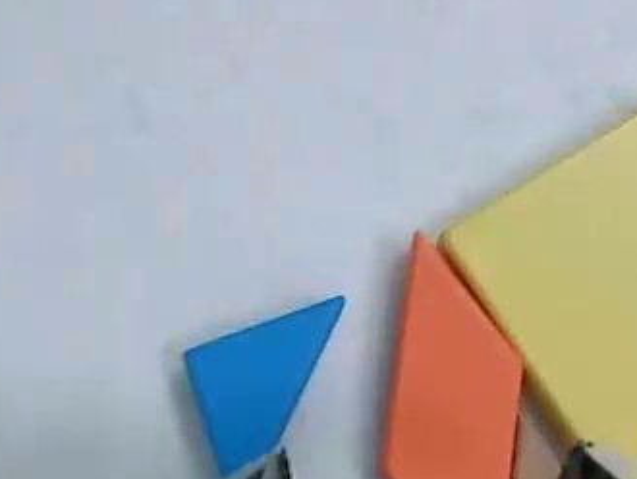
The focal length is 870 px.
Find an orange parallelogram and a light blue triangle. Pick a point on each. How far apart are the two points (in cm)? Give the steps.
Orange parallelogram: pixel (456, 418), depth ≈ 16.7 cm
Light blue triangle: pixel (255, 377), depth ≈ 16.8 cm
Gap across the image ≈ 3.9 cm
Depth gap = 16.8 - 16.7 = 0.1 cm
Distance = √(gap across the image² + depth gap²) = √(3.9² + 0.1²) = 3.9 cm
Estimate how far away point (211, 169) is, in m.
0.18
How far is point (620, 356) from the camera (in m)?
0.17
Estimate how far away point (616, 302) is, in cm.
17.2
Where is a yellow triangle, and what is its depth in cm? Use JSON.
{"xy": [593, 263], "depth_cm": 17.3}
